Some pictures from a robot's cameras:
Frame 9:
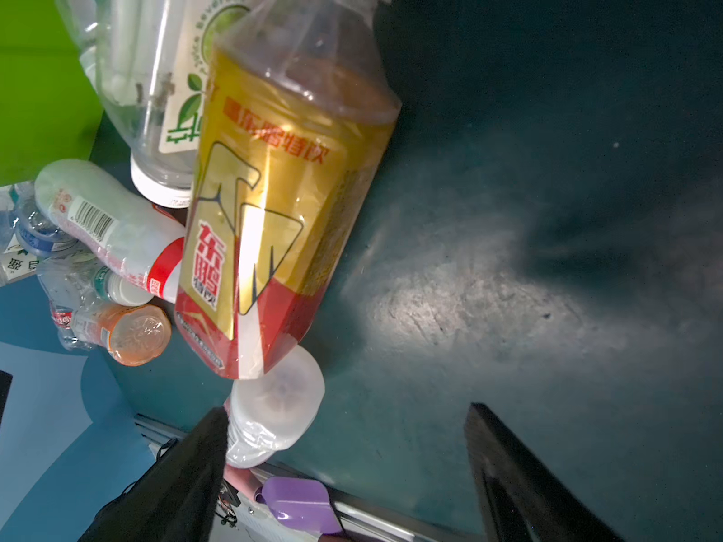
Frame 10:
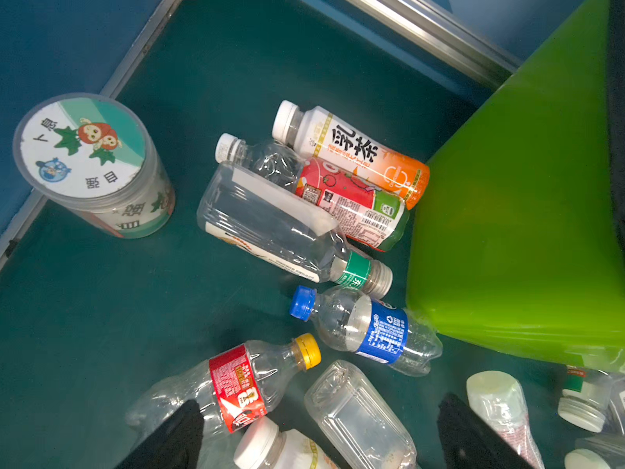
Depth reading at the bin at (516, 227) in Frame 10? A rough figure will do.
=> Maybe 20 cm.
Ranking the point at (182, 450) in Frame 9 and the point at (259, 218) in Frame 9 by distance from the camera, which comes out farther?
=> The point at (259, 218) in Frame 9 lies farther out.
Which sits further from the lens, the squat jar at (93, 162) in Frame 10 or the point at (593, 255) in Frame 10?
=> Farther: the squat jar at (93, 162) in Frame 10
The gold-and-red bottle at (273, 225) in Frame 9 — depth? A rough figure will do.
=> That's 10 cm.
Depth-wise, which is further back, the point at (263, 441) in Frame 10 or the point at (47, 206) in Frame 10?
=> The point at (47, 206) in Frame 10 is further.
